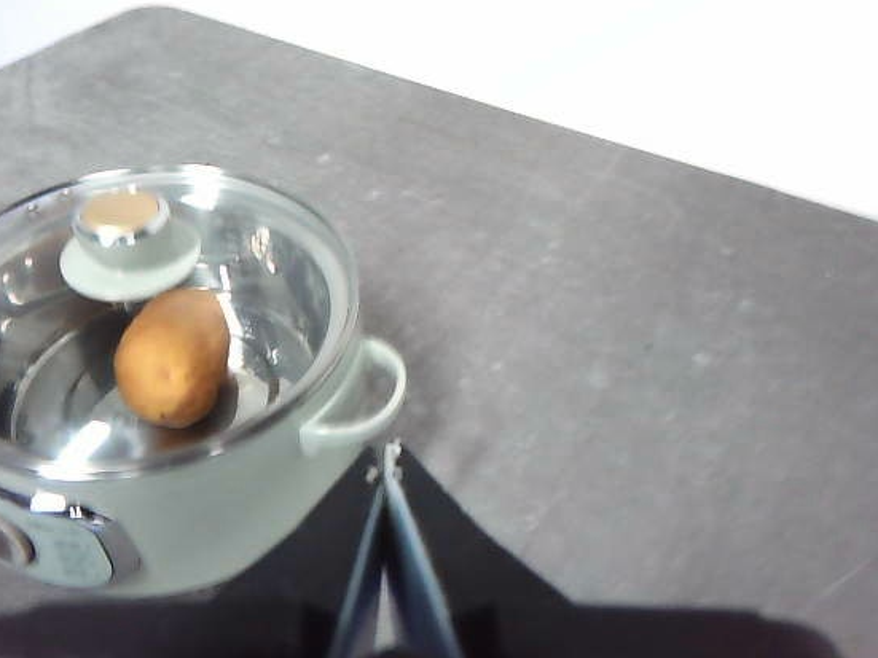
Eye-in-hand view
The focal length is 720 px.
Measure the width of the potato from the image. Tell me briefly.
Best guess: 64 mm.
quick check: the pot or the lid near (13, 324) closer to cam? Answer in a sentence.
The pot is closer.
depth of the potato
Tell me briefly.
416 mm or so.
